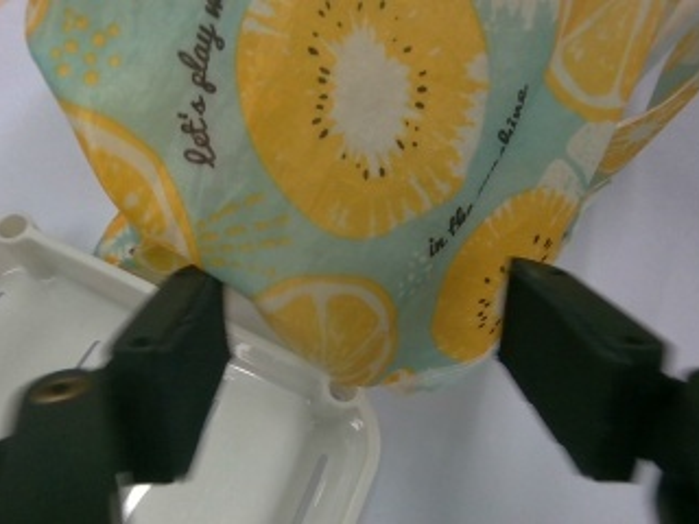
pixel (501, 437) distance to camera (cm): 23.0
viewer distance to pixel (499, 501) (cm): 21.7
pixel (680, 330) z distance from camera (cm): 27.5
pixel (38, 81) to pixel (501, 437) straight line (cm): 33.9
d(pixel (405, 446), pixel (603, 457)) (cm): 15.7
